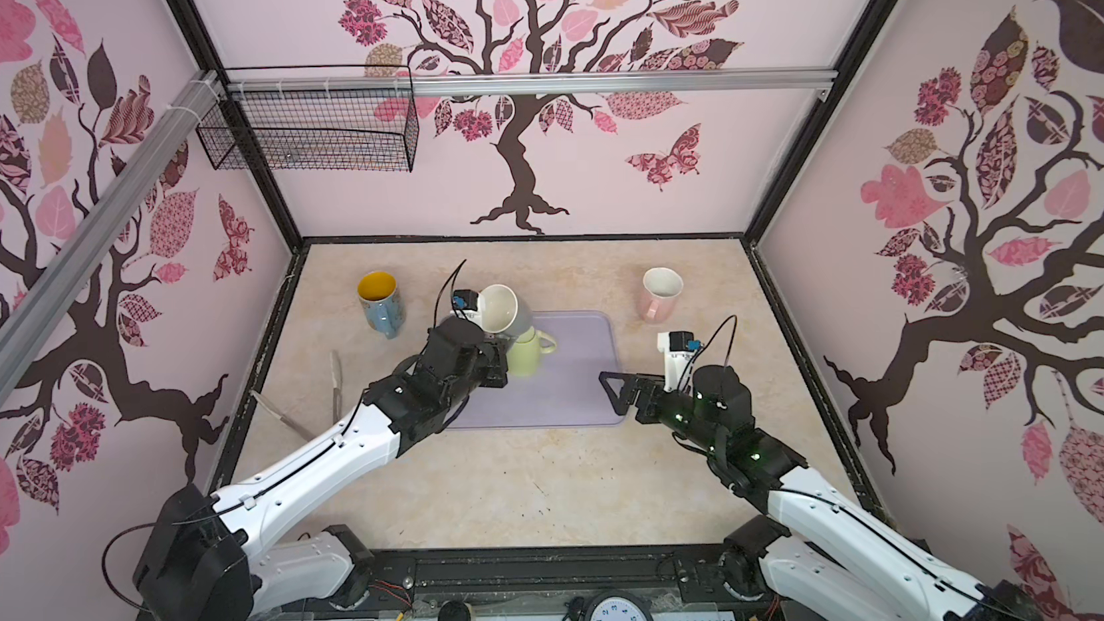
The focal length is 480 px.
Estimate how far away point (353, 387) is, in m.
0.986
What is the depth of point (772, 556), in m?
0.630
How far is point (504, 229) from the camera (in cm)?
125.9
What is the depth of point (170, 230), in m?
0.822
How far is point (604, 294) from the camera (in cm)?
112.6
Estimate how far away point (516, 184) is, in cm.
117.4
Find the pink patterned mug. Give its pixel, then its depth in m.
(657, 299), 0.987 m
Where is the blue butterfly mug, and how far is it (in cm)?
(382, 305), 98.4 cm
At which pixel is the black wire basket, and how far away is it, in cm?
(318, 118), 96.4 cm
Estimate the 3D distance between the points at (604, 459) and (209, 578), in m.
0.656
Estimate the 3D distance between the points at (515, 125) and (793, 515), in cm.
84.1
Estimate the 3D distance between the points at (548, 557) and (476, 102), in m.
0.863
